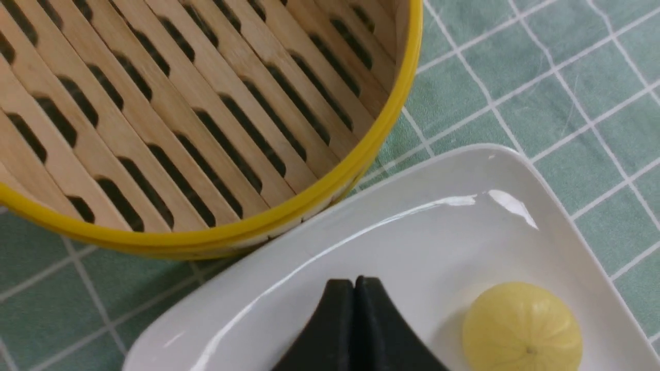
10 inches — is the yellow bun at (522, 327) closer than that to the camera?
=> Yes.
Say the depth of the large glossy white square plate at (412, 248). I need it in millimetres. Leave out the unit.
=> 249
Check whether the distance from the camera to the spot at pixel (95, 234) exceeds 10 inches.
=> No.
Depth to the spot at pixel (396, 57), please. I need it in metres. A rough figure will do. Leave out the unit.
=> 0.23
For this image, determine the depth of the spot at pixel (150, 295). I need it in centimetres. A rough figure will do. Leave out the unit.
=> 24
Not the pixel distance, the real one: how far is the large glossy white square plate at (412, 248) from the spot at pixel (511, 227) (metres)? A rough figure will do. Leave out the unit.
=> 0.05
